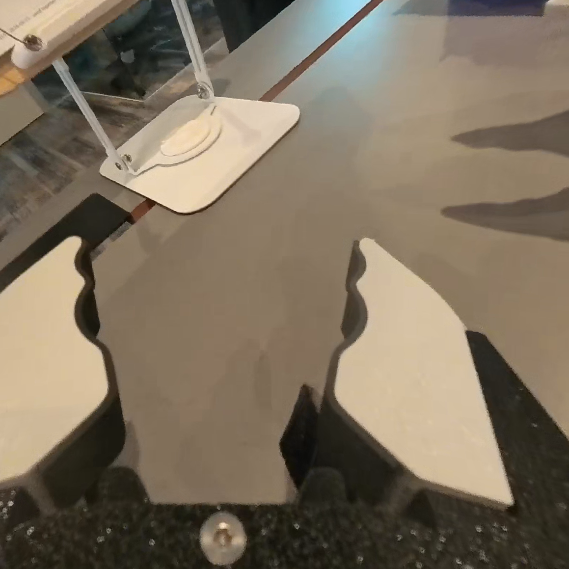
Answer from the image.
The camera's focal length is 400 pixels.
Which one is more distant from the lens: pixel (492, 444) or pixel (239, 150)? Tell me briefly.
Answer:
Of the two, pixel (492, 444) and pixel (239, 150), the farther is pixel (239, 150).
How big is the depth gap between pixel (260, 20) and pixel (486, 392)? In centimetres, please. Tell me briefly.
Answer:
The front-to-back separation from pixel (486, 392) back to pixel (260, 20) is 81.5 centimeters.
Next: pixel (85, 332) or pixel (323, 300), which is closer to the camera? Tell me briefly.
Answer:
Looking at pixel (85, 332) and pixel (323, 300), the camera sits closer to pixel (85, 332).
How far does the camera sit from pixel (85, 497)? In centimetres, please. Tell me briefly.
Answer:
Pixel (85, 497) has a depth from the camera of 6.9 centimeters.
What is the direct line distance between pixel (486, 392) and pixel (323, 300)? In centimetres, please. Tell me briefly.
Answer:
A straight line from pixel (486, 392) to pixel (323, 300) would be 17.5 centimeters long.
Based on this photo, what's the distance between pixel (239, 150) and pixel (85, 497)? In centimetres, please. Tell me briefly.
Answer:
Pixel (239, 150) and pixel (85, 497) are 35.9 centimeters apart.
